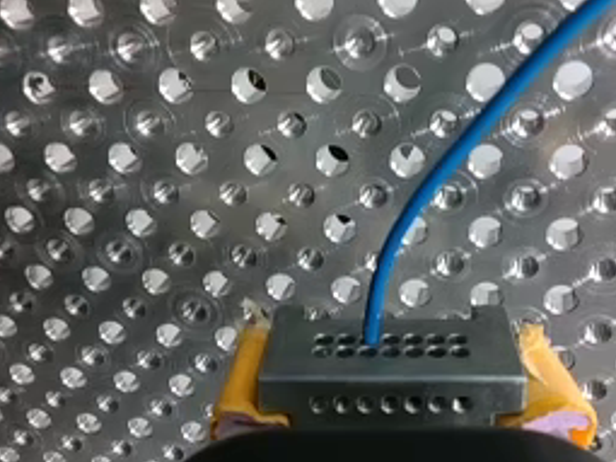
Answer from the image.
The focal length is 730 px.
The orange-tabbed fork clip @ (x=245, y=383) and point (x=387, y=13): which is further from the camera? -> Point (x=387, y=13).
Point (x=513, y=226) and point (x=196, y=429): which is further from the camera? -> Point (x=196, y=429).
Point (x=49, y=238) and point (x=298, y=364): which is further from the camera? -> Point (x=49, y=238).
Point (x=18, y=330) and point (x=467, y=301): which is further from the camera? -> Point (x=18, y=330).
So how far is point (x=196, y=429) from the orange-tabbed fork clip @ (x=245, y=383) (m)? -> Approximately 0.140 m.
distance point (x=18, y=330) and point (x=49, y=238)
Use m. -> Approximately 0.042 m.
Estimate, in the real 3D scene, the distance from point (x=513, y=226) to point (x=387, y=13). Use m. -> Approximately 0.063 m.
